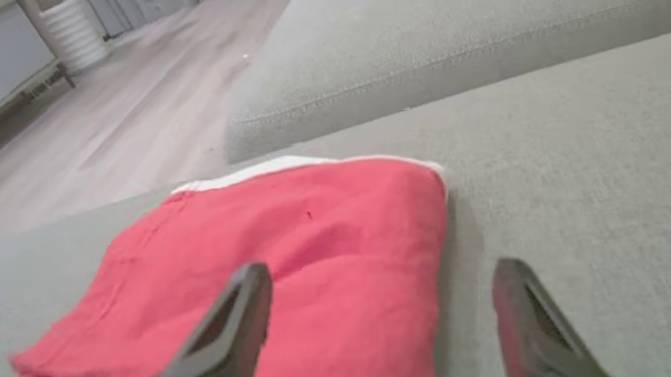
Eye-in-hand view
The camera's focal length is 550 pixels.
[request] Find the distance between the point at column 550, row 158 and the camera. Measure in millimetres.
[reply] Roughly 272 millimetres from the viewpoint.
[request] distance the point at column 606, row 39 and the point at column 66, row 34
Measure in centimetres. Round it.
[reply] I'd say 343 centimetres.
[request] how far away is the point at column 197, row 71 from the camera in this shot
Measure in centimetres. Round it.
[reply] 241 centimetres.
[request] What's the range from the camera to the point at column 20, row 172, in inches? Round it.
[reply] 86 inches or so.
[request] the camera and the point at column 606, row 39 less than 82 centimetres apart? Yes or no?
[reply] yes
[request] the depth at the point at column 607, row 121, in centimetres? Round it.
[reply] Somewhere near 28 centimetres.
